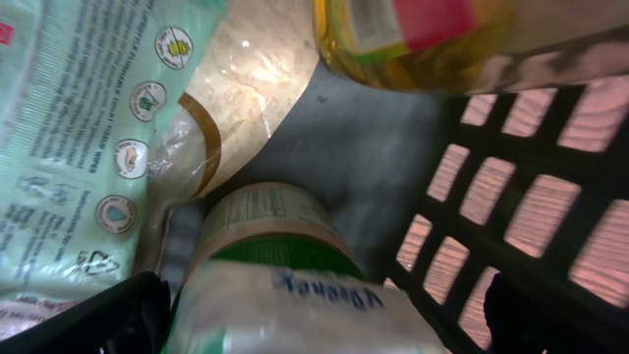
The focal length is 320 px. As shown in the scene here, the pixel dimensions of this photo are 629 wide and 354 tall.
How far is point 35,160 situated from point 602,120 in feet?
0.560

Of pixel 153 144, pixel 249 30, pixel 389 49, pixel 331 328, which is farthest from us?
pixel 249 30

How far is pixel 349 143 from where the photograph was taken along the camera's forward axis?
157mm

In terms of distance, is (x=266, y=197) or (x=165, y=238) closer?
(x=266, y=197)

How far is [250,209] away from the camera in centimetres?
12.2

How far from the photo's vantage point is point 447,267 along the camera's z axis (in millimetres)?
131

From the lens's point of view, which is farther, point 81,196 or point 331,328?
point 81,196

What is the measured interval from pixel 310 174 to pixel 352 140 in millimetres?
27

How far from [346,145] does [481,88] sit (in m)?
0.081

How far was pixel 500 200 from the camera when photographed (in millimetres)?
118

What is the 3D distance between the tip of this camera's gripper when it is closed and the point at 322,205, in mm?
72

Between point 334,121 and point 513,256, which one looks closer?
point 513,256

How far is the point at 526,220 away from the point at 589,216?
0.018m

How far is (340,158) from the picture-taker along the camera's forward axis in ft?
0.522

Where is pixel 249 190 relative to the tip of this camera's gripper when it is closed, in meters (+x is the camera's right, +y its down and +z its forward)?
(-0.029, -0.028, 0.050)

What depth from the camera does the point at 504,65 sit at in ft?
0.218

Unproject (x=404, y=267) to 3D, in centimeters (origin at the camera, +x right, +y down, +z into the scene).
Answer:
(4.3, 4.3, 15.3)

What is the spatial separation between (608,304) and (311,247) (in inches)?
3.16

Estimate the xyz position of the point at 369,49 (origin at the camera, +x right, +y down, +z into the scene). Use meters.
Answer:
(0.016, -0.039, 0.096)

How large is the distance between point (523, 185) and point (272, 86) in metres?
0.105

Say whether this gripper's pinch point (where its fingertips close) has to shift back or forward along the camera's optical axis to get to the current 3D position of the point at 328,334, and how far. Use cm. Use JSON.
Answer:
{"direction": "back", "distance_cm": 3.8}

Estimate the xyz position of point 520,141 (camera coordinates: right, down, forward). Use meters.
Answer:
(0.076, -0.014, 0.117)

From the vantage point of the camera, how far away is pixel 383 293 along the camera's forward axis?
0.241ft

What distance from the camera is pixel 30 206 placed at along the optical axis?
0.096 m

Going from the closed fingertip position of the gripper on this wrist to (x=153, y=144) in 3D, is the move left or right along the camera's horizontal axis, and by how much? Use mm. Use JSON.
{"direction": "left", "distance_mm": 53}

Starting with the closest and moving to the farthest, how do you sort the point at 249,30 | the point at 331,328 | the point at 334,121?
1. the point at 331,328
2. the point at 249,30
3. the point at 334,121

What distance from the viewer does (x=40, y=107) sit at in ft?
0.307
